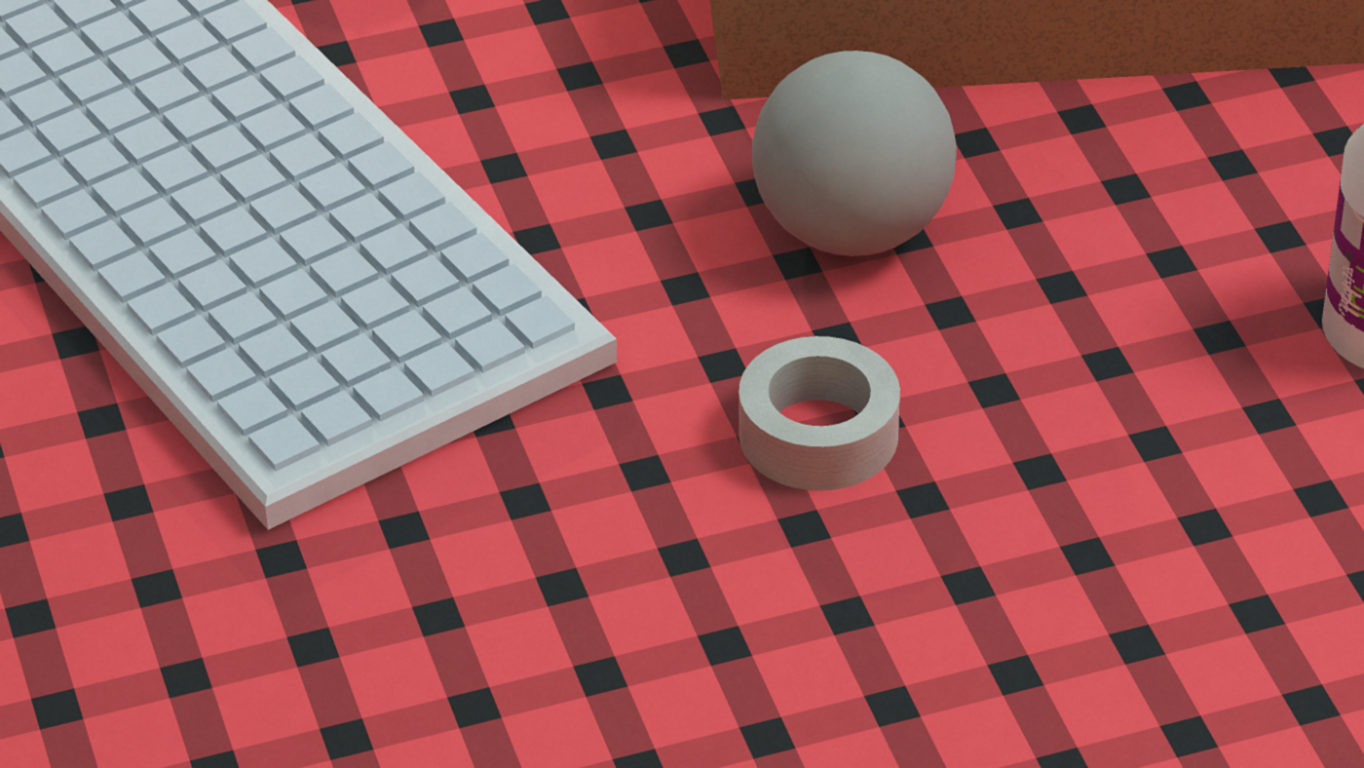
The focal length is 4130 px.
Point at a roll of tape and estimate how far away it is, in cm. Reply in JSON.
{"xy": [818, 445], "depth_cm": 126.7}
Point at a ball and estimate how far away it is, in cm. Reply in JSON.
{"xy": [853, 153], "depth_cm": 131.3}
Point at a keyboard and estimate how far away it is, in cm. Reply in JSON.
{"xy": [267, 246], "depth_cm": 134.0}
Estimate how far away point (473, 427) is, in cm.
129.7
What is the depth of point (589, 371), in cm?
131.5
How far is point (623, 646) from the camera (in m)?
1.232
